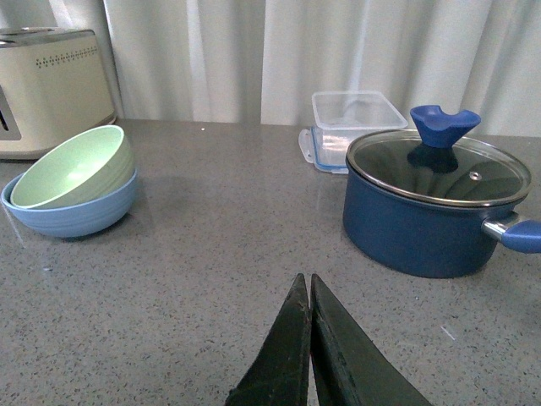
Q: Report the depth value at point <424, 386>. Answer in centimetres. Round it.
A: I'd estimate 22 cm.
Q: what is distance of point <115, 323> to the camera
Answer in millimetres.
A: 267 mm, roughly.
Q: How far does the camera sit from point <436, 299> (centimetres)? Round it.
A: I'd estimate 29 cm.
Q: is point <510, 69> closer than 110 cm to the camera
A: Yes.
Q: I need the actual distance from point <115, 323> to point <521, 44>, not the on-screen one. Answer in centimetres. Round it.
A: ~75 cm
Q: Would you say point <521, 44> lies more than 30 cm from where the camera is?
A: Yes.
